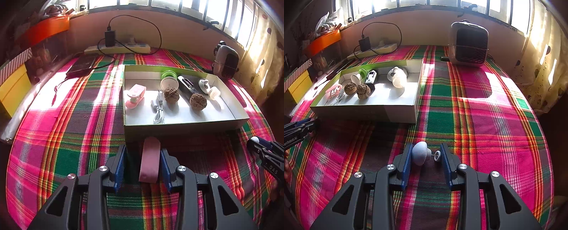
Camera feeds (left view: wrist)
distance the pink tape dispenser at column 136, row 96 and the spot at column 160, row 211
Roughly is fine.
Somewhere around 149 mm.

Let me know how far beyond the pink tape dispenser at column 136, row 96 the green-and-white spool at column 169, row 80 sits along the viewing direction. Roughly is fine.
Roughly 33 mm farther from the camera.

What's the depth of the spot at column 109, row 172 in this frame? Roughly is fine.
It's about 76 mm away.

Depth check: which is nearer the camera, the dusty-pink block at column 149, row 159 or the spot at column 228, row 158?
That would be the dusty-pink block at column 149, row 159.

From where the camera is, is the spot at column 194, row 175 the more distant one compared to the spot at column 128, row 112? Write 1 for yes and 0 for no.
0

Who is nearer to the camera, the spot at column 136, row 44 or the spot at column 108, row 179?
Looks like the spot at column 108, row 179.

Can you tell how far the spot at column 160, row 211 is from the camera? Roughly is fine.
Maybe 85 mm.

